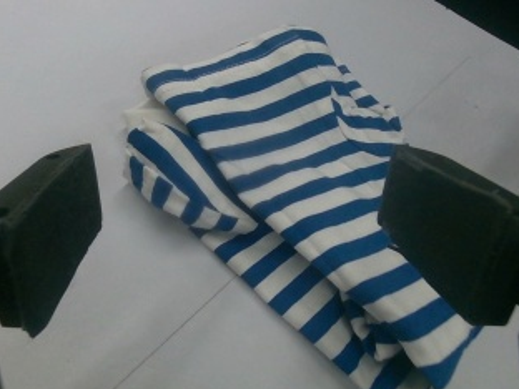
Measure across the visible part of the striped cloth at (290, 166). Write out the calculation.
Actual span ~ 19.6 cm
Opposite edges: (176, 65), (476, 331)
Span in pixels = sqrt((476 - 176)**2 + (331 - 65)**2) = 401 px
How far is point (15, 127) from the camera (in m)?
0.208
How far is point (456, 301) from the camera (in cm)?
7.6
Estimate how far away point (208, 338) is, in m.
0.166
